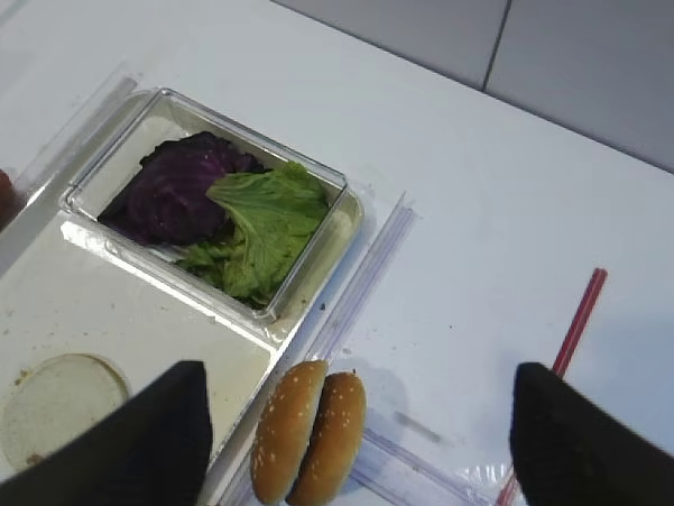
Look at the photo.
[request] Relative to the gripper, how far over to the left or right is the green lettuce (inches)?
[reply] 2.8 left
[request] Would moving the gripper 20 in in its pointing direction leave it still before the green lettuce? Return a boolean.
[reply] false
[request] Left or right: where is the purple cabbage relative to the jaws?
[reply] left
